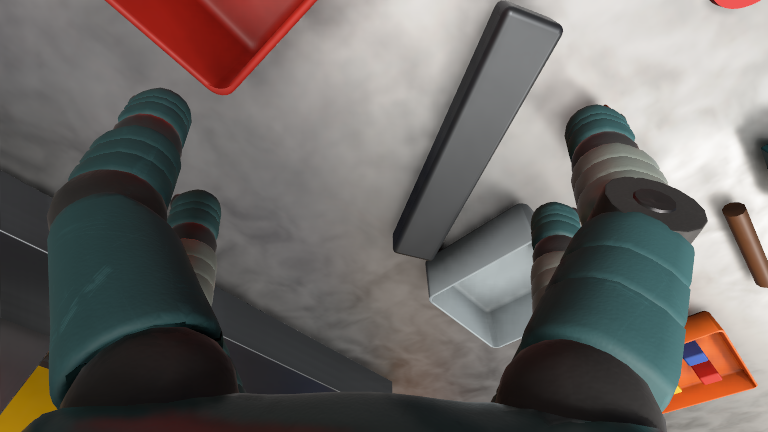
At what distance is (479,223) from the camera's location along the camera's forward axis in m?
0.431

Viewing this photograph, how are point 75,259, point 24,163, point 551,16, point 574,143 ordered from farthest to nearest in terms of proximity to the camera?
1. point 24,163
2. point 551,16
3. point 574,143
4. point 75,259

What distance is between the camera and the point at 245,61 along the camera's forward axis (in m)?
0.287

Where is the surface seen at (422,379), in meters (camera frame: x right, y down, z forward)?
(0.069, 0.293, 0.663)

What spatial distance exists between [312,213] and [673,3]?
373 mm

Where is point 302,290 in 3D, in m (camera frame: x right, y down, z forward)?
(-0.112, 0.103, 0.509)

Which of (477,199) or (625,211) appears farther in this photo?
(477,199)

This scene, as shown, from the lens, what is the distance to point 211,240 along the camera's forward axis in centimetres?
12.1

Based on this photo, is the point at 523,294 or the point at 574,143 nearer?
the point at 574,143

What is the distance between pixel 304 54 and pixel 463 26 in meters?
0.134

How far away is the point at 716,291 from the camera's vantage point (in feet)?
1.658

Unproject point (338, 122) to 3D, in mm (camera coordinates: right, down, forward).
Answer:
(-43, -89, 353)

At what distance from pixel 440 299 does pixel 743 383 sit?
592 mm

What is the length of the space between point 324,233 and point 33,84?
301 mm

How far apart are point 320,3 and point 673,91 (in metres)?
0.317

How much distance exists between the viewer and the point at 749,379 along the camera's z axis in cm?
61.1

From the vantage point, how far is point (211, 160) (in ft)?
1.247

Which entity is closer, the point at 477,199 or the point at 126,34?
the point at 126,34

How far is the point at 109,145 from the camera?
0.080 meters

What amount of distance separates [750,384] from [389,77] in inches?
30.42

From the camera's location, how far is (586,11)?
0.292 m

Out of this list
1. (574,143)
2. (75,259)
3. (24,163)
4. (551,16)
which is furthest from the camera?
(24,163)

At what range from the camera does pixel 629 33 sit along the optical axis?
0.302 meters
